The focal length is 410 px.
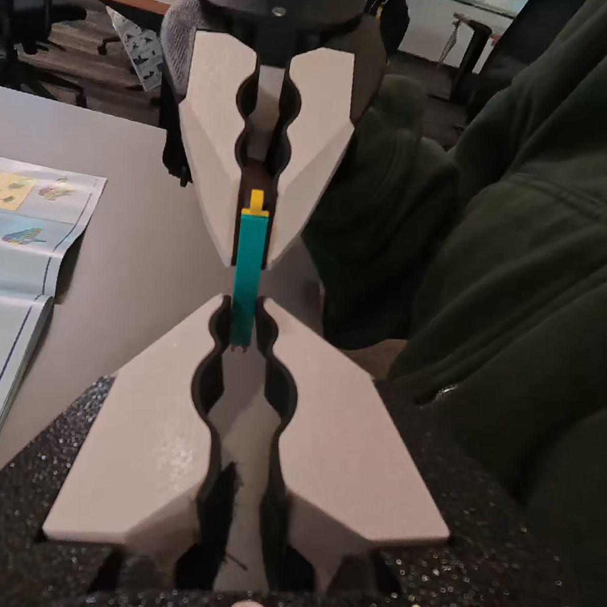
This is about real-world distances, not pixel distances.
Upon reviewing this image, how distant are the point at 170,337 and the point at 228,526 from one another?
0.137 meters

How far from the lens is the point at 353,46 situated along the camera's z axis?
183mm

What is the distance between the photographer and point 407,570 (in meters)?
0.059

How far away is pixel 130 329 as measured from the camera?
27.1 centimetres

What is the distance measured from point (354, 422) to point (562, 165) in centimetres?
22.7

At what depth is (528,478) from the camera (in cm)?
15.7

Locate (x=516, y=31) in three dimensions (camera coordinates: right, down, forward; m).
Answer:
(1.003, -1.302, 2.328)

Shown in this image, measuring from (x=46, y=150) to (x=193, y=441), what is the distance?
0.462 metres

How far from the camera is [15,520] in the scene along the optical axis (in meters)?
0.056

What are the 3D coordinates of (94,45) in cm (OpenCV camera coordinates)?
(-156.6, -189.0, 305.9)

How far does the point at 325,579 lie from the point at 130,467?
1.61 inches

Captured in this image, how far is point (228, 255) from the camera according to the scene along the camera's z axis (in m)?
0.132

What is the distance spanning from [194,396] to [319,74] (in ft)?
0.456

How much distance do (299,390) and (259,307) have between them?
0.040 m

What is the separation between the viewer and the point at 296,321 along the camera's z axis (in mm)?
118

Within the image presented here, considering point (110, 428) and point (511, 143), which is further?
point (511, 143)

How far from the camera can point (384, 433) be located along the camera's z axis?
8.3 cm

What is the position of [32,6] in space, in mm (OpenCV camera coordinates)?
(-1093, -1178, 1628)

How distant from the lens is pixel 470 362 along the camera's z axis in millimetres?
216
